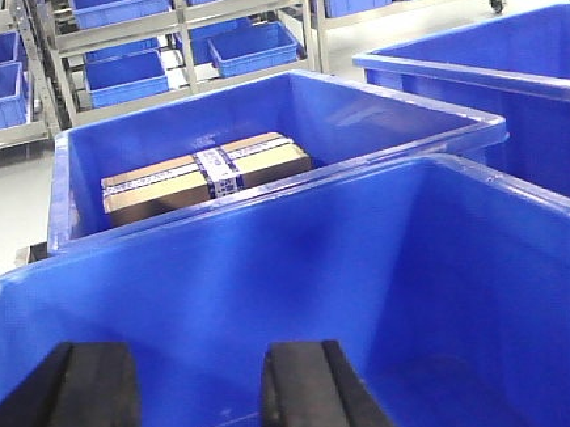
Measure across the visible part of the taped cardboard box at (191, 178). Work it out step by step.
Actual size ≈ 24.7 cm
Opposite edges: (103, 204), (299, 147)
Apparent size = √((299 - 103)² + (204 - 147)²) = 204 px
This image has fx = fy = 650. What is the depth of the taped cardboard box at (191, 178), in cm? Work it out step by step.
Distance from the camera = focal length × actual size / apparent size = 650 × 24.7 / 204 = 78.7 cm
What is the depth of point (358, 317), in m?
0.462
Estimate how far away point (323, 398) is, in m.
0.093
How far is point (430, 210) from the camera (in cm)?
43.8
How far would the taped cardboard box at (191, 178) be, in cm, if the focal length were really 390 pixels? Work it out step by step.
Distance from the camera = focal length × actual size / apparent size = 390 × 24.7 / 204 = 47.2 cm
